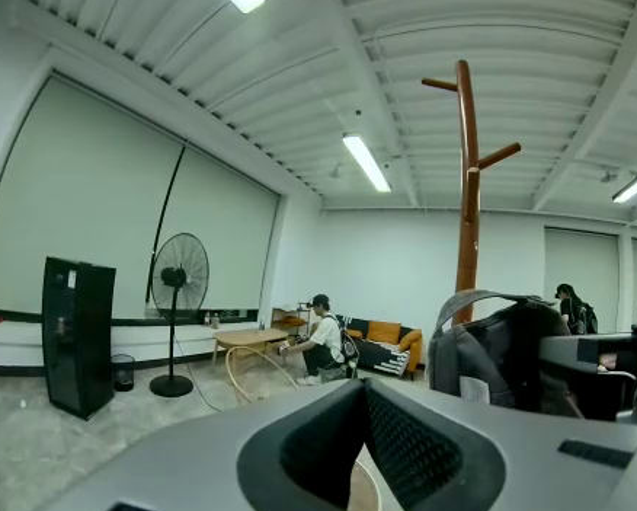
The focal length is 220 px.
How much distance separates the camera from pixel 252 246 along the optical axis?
14.673ft

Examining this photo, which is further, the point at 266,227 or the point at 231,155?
the point at 266,227

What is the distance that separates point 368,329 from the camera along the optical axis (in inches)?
164.36

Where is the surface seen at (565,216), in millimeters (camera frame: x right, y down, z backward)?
(4628, -896, -2598)

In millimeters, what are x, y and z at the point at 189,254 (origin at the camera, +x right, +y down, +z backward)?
(-1529, -33, -2529)

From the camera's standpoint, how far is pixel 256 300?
4.729 metres

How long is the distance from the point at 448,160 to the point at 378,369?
141.76 inches

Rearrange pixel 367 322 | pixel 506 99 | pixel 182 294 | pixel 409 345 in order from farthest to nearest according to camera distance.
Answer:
pixel 367 322 → pixel 409 345 → pixel 182 294 → pixel 506 99

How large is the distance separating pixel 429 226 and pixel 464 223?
4.290 meters

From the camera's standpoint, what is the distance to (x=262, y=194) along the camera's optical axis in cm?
446.9

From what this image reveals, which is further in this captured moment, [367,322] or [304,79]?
[367,322]

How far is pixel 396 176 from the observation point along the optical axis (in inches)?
147.93

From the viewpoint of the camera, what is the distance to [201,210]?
3493 mm

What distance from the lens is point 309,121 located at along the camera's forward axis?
2.875 m

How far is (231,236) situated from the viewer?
13.297ft

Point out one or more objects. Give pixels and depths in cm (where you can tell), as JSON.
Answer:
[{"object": "stand", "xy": [466, 194], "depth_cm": 34.8}, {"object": "backpack", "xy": [509, 355]}]

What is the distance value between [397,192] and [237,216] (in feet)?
10.512

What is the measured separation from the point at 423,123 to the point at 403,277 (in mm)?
2880
